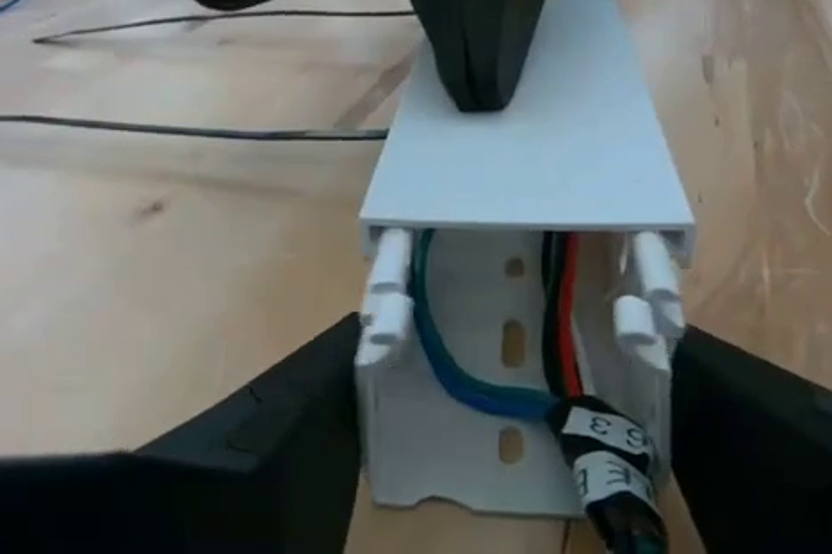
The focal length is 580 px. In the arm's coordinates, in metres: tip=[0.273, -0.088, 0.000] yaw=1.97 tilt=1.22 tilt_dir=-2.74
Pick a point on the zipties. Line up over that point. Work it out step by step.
Zipties: pixel (154, 129)
Going straight down, the gripper lands at: (514, 339)
Gap right in the image ≈ -0.123 m
Gap up in the image ≈ 0.114 m
Image right, in the arm's axes = (cos(yaw), sin(yaw)) = (cos(1.97), sin(1.97)) = (-0.389, 0.921)
Image up, in the arm's axes = (-sin(yaw), cos(yaw)) = (-0.921, -0.389)
Move = gap right × image right + gap up × image up = -0.123 × (-0.389, 0.921) + 0.114 × (-0.921, -0.389) = (-0.057, -0.158) m
Target = tip + move = (0.273, -0.088) + (-0.057, -0.158) = (0.216, -0.246) m
Length of the move = √((-0.057)² + (-0.158)²) = 0.168 m
Already lined up (within 0.02 m)? 0.168 ≥ 0.02, so no
